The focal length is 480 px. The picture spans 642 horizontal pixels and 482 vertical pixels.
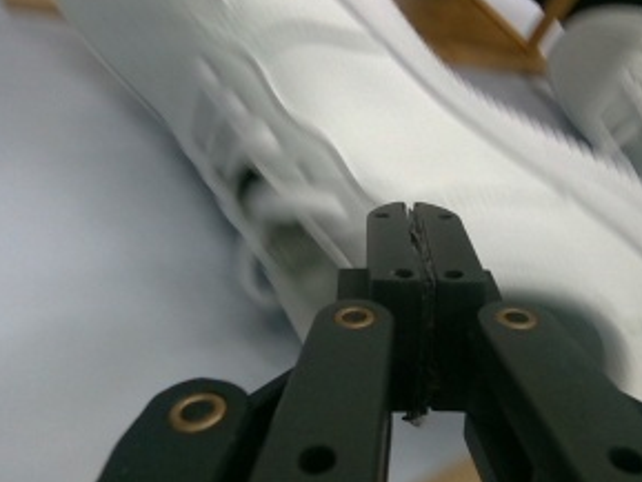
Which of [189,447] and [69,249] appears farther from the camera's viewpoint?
[69,249]

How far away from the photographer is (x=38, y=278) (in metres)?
0.18

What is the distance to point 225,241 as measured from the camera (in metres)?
0.21

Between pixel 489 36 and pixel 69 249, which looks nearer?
pixel 69 249

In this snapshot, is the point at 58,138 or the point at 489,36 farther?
the point at 489,36

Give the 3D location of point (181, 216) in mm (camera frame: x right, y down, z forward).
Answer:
(-58, -10, 212)

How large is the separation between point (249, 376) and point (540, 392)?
132mm

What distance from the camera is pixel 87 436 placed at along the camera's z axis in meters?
0.15

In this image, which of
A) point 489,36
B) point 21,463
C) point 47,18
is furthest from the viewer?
point 489,36

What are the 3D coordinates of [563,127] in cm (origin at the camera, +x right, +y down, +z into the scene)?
(21.6, -10.1, 40.9)

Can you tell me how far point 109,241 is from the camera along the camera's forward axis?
19.4cm

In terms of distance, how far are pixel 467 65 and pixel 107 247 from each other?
34.8cm

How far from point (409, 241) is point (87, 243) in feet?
0.46

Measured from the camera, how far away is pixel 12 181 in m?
0.20

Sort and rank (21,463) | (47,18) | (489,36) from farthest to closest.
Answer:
(489,36) > (47,18) > (21,463)

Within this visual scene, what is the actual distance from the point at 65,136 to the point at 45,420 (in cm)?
12.5

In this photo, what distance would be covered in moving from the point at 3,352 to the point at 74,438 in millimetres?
36

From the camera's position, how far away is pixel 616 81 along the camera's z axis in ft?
1.15

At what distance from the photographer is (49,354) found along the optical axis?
0.526ft

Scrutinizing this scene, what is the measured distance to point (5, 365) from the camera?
6.09 inches

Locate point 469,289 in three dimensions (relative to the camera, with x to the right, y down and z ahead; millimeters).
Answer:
(26, 9, 82)

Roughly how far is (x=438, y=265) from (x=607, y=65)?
1.223 feet

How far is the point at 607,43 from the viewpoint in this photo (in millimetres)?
365
